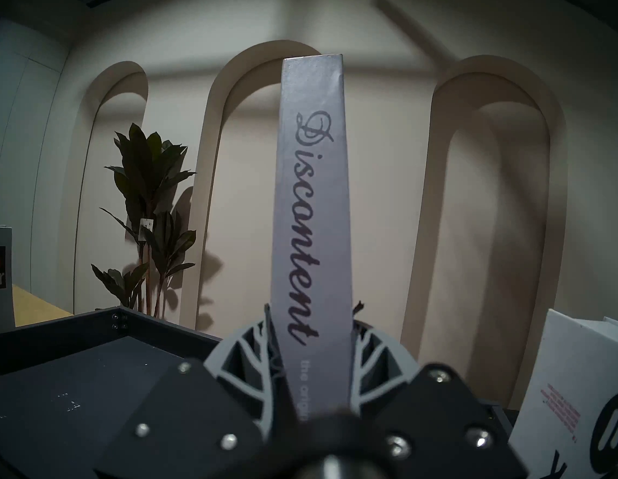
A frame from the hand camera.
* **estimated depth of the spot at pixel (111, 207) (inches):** 74.6
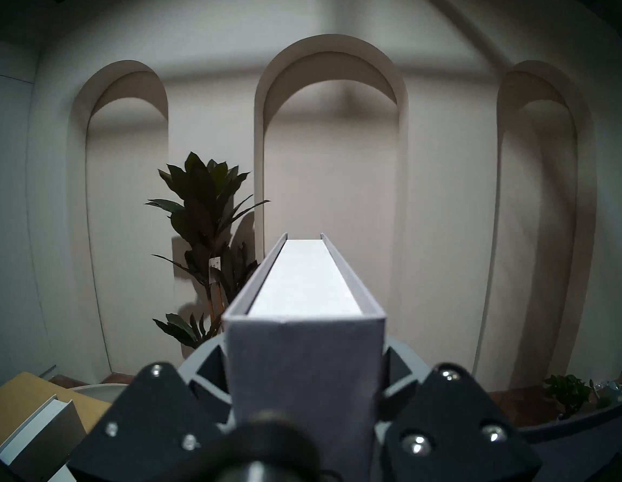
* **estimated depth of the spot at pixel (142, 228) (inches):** 64.3
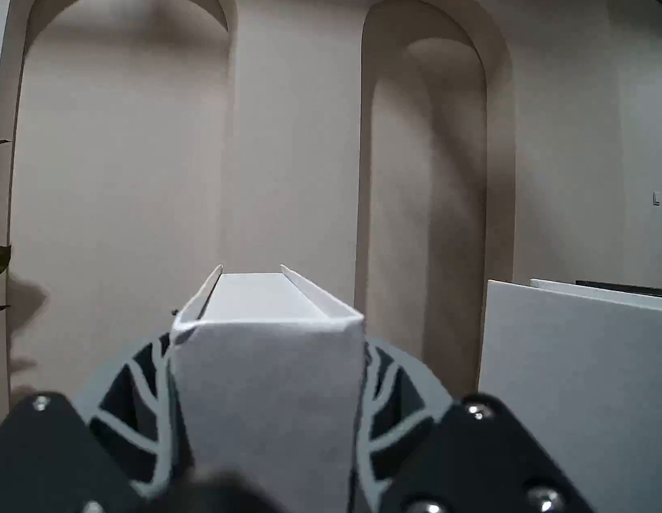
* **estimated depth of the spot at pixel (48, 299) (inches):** 51.2
